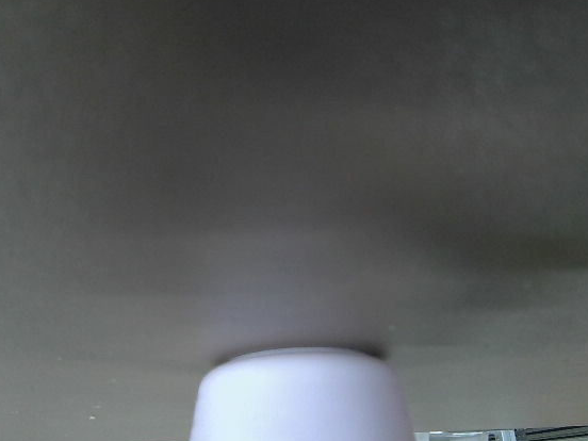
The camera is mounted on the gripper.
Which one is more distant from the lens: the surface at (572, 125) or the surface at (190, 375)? The surface at (190, 375).
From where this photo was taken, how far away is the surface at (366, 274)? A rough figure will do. 8 centimeters.
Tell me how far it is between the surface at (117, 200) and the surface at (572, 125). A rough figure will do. 5 centimeters.
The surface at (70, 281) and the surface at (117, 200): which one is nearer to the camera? The surface at (117, 200).
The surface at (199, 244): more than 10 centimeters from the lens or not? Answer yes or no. No.
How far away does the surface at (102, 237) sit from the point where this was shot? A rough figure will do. 6 centimeters.
